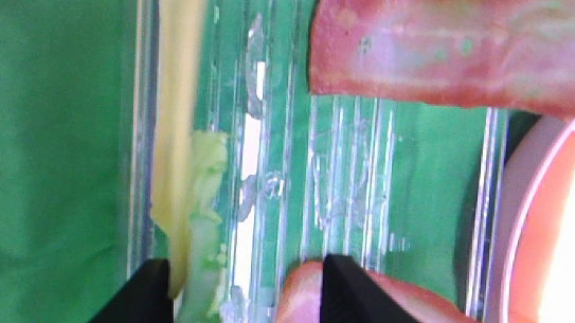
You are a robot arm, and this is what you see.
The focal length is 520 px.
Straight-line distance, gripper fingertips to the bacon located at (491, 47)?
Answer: 13.2cm
